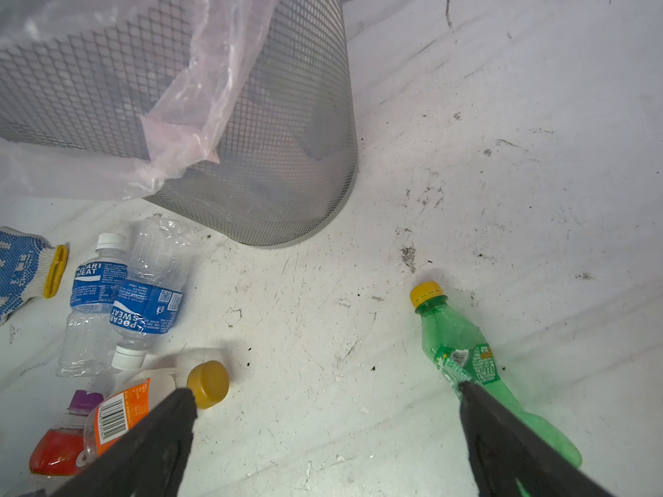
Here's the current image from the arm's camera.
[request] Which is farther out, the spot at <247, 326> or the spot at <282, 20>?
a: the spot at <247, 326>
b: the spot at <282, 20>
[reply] a: the spot at <247, 326>
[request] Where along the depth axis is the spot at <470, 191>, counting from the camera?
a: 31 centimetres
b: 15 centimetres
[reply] a: 31 centimetres
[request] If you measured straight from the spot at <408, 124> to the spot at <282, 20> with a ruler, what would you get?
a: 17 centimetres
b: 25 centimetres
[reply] b: 25 centimetres
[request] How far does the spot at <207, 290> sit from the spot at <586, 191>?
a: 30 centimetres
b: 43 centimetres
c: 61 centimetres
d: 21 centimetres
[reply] b: 43 centimetres
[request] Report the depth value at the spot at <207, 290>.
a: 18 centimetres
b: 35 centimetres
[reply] b: 35 centimetres
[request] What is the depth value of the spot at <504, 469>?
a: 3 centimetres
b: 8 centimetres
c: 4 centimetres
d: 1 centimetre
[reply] b: 8 centimetres
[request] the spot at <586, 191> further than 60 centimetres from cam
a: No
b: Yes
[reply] a: No
